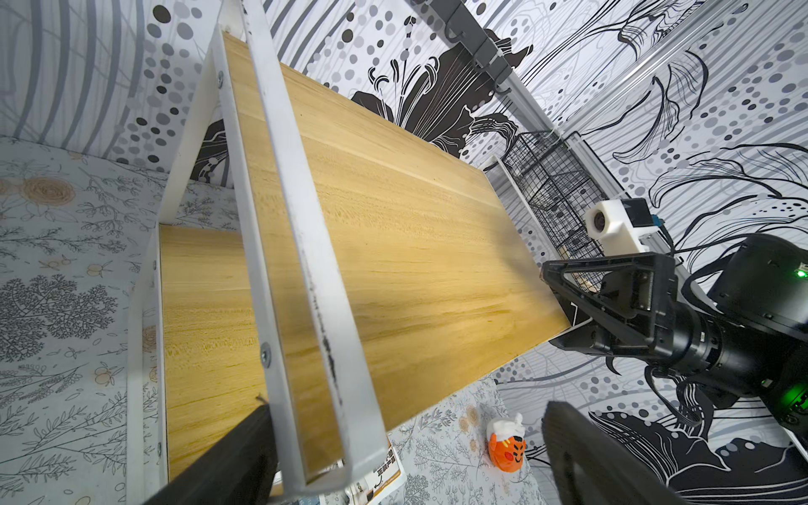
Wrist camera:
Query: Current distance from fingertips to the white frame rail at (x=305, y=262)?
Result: 0.058 meters.
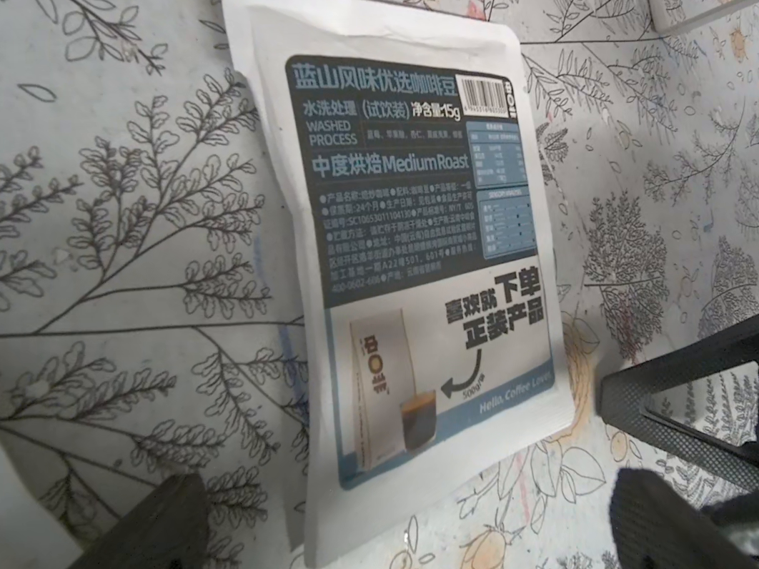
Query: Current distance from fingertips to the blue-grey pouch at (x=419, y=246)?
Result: 0.052 meters.
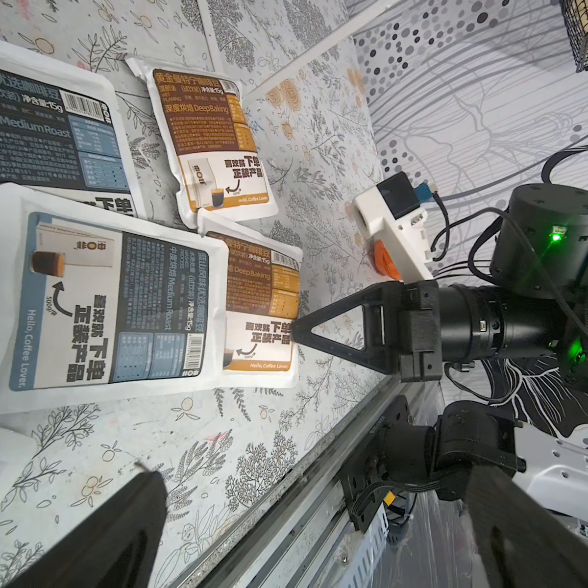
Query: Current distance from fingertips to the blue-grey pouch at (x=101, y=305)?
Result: 0.150 meters.
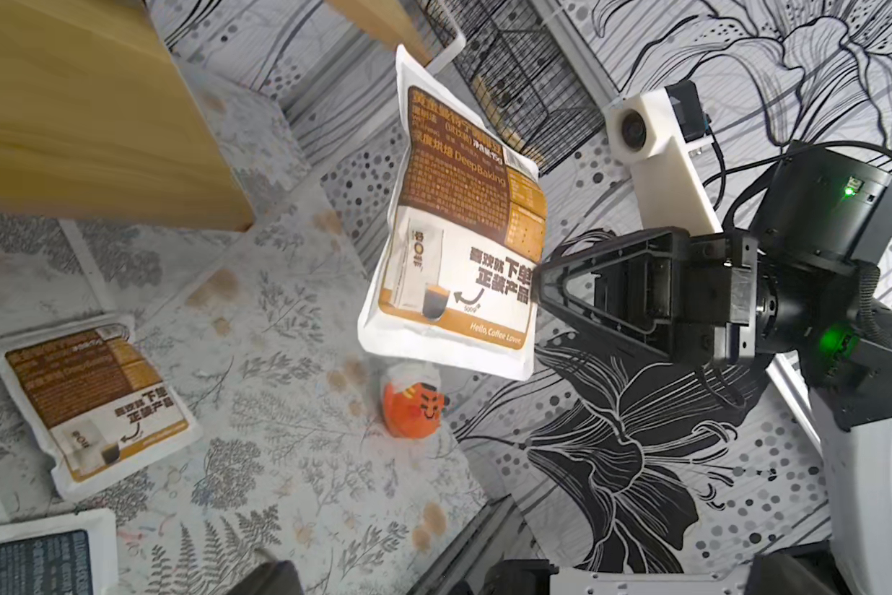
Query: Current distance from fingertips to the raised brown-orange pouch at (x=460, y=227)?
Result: 0.134 meters.
